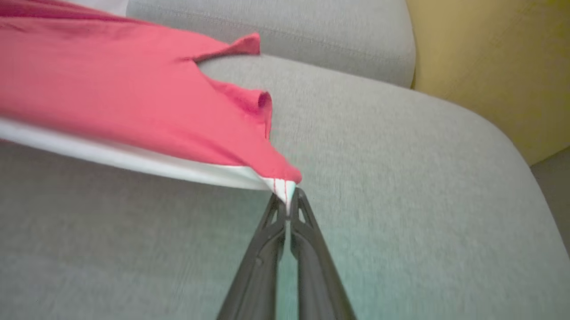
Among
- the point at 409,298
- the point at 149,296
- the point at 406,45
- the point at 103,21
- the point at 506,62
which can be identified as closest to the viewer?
the point at 149,296

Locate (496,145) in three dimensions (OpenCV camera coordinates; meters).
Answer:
(0.262, -0.041, 0.264)

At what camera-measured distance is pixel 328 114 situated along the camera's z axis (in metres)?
0.222

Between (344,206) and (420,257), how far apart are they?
66 millimetres

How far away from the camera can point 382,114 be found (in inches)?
9.46

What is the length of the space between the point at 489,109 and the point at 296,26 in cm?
34.6

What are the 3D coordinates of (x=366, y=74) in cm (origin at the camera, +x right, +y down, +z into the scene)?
(14.6, -18.6, 39.2)

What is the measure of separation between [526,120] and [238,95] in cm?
47.1

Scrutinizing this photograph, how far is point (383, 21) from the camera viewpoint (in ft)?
1.354

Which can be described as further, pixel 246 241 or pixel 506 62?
pixel 506 62

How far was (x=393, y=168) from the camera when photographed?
19.9 cm

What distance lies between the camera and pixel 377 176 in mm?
190

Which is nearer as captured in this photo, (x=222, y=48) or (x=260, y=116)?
(x=260, y=116)

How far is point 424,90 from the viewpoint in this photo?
39.5cm

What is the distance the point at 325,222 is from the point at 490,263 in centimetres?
13.9

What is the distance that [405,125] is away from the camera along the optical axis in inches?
9.34

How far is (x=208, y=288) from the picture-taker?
5.01 inches

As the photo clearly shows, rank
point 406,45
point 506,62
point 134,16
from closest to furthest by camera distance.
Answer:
point 506,62, point 134,16, point 406,45

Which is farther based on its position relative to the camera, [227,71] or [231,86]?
[227,71]

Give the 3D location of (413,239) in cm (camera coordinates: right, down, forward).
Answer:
(9.8, 4.7, 16.6)

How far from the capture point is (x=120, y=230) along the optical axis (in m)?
0.134

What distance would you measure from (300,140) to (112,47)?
0.211 m

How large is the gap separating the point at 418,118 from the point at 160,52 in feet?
0.956
